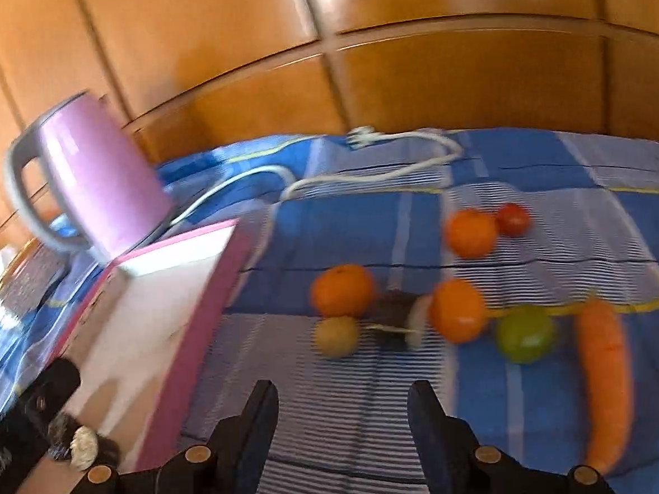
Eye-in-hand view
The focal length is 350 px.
- Suppose the green fruit at 524,334 gets bumped leftward in the photo. Does that move it toward the centre?
A) yes
B) no
- A
- If you set aside whichever of the carrot and the red tomato at 513,219 is farther from the camera, is the red tomato at 513,219 what remains?
A) yes
B) no
- B
- When the red tomato at 513,219 is dragged toward the photo's centre, which side of it trails, right or left?
A) right
B) left
- A
- Reading the scene right to left like a line of text, which comes first, the carrot or the small yellow fruit at 337,337?
A) the carrot
B) the small yellow fruit
- A
- Assuming grippers parked at each side edge of the image and the closer one picks things up, will the right gripper pick up the carrot?
A) yes
B) no
- A
- In a depth map coloured red for near and blue for far, would the carrot be redder than the red tomato at 513,219?
A) no
B) yes
- B
